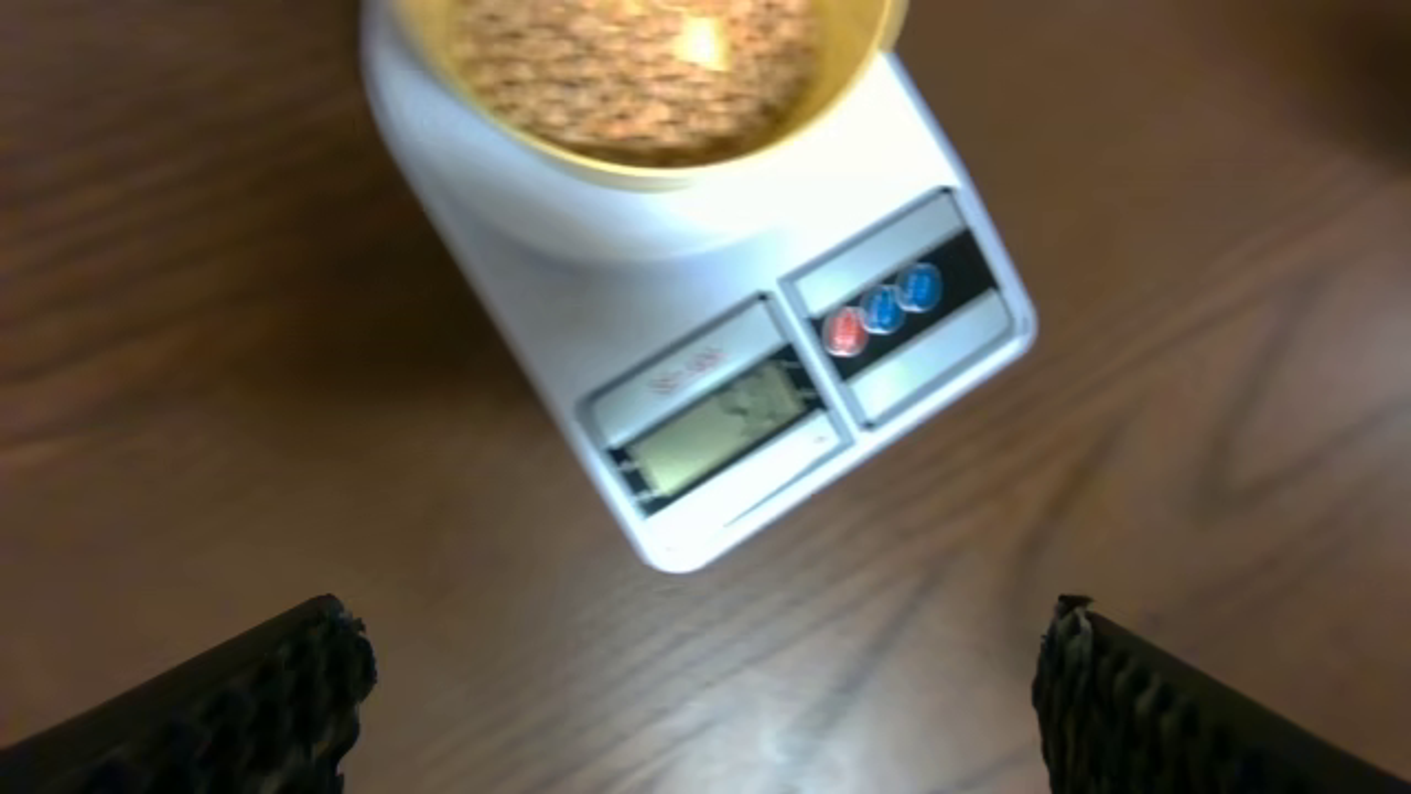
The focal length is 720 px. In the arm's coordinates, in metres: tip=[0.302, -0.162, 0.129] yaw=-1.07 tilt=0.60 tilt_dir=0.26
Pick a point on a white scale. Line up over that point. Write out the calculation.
White scale: pixel (752, 318)
Going straight down, the gripper lands at: (641, 562)
Error right in the image ≈ 0.032 m
Error up in the image ≈ 0.073 m
Image right, in the arm's axes = (cos(yaw), sin(yaw)) = (cos(-1.07), sin(-1.07)) = (0.480, -0.877)
Image up, in the arm's axes = (-sin(yaw), cos(yaw)) = (0.877, 0.480)
Move = error right · image right + error up · image up = 0.032 · (0.480, -0.877) + 0.073 · (0.877, 0.480) = (0.079, 0.007) m
New position = tip + move = (0.302, -0.162) + (0.079, 0.007) = (0.381, -0.155) m
Length of the move = √(0.079² + 0.007²) = 0.079 m
Lined up before the move (within 0.02 m)? 0.079 ≥ 0.02, so no
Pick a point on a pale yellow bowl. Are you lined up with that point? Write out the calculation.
Pale yellow bowl: pixel (849, 47)
Going straight down, the gripper lands at: (641, 562)
Error right in the image ≈ 0.046 m
Error up in the image ≈ 0.131 m
Image right, in the arm's axes = (cos(yaw), sin(yaw)) = (cos(-1.07), sin(-1.07)) = (0.480, -0.877)
Image up, in the arm's axes = (-sin(yaw), cos(yaw)) = (0.877, 0.480)
Move = error right · image right + error up · image up = 0.046 · (0.480, -0.877) + 0.131 · (0.877, 0.480) = (0.137, 0.023) m
New position = tip + move = (0.302, -0.162) + (0.137, 0.023) = (0.439, -0.139) m
Length of the move = √(0.137² + 0.023²) = 0.139 m
Lined up (within 0.02 m)? 0.139 ≥ 0.02, so no
